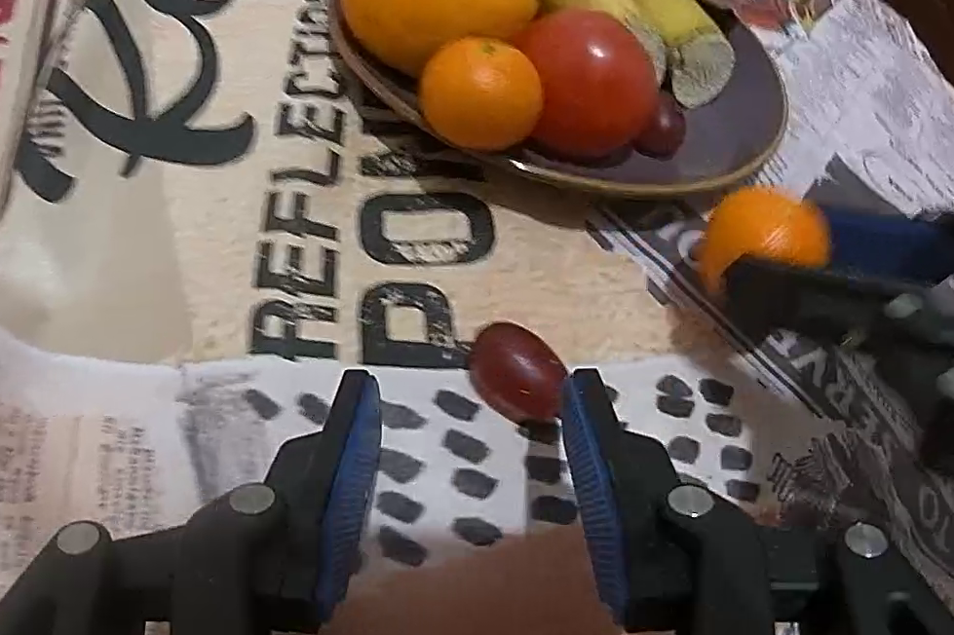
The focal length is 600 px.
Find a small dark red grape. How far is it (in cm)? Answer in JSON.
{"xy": [514, 369], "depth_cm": 14.3}
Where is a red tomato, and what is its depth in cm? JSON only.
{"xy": [595, 70], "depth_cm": 17.3}
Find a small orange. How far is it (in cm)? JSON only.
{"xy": [481, 96], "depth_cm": 15.6}
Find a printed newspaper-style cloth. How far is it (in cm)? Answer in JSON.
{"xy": [59, 219], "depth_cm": 15.3}
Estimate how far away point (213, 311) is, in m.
0.150
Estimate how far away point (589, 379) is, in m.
0.113
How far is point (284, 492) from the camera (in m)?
0.077
